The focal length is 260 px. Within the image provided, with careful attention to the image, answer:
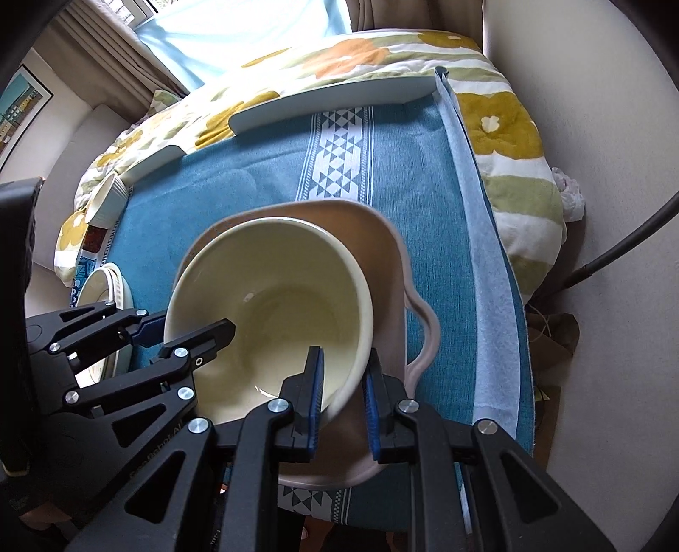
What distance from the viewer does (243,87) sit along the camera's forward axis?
0.708 metres

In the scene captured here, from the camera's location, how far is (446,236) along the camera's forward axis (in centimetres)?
17.8

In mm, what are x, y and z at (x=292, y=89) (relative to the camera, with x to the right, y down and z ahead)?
(-145, -605, 605)

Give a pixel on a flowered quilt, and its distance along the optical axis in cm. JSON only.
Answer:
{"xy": [509, 140], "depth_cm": 36.5}

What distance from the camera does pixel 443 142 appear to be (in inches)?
7.72

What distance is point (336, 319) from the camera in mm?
143

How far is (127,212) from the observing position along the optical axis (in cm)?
33.9

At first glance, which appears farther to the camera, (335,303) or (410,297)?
(335,303)

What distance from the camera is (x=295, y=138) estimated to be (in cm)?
25.6

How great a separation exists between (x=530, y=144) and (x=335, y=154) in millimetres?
411

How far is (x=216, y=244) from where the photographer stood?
0.134 m

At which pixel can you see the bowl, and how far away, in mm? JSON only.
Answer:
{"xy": [271, 297], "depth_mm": 161}

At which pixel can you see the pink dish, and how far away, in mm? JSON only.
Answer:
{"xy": [382, 271], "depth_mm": 126}

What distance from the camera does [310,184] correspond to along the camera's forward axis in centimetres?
22.8

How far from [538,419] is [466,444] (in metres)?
0.764

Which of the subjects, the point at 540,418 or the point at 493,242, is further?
the point at 540,418

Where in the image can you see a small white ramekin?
[106,199]

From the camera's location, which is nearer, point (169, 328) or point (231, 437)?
point (231, 437)

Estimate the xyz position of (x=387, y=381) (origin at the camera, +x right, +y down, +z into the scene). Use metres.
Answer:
(0.017, 0.034, 0.092)

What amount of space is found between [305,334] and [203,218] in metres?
0.201

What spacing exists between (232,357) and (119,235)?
15.33 inches
